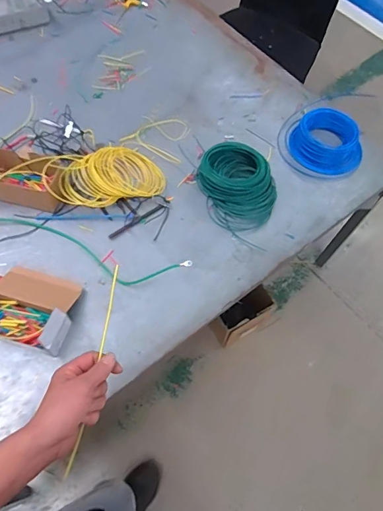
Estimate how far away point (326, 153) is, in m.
1.14
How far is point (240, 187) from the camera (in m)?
1.05
